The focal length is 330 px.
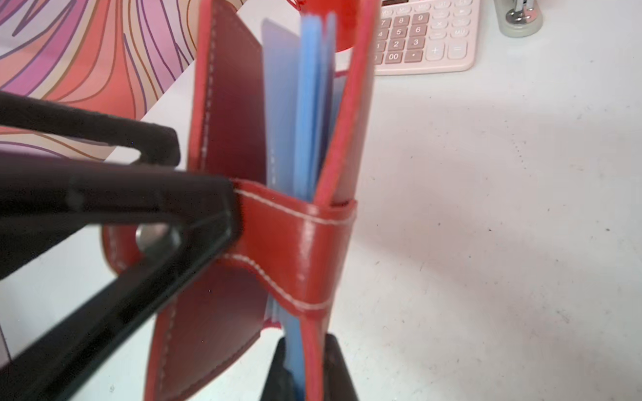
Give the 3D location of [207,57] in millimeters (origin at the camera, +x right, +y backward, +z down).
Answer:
(-30, -81, -35)

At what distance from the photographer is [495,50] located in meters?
0.343

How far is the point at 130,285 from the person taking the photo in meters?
0.067

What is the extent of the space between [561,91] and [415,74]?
0.132 meters

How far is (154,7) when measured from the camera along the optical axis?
1.664ft

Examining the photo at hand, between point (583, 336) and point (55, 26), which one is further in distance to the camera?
point (55, 26)

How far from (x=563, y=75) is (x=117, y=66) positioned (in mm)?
593

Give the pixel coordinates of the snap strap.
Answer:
(295, 241)

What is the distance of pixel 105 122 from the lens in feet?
0.371

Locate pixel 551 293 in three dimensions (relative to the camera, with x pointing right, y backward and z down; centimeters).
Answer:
(15.2, -23.6, 5.7)

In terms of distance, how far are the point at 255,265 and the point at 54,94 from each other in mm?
557

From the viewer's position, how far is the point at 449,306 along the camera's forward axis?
25.0 cm

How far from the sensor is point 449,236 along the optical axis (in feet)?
0.894

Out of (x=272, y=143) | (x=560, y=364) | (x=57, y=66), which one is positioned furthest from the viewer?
(x=57, y=66)

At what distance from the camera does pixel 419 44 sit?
0.357 meters

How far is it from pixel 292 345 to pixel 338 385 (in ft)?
0.042

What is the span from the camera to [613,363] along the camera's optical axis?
8.34 inches

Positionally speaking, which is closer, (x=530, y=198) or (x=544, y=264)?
(x=544, y=264)
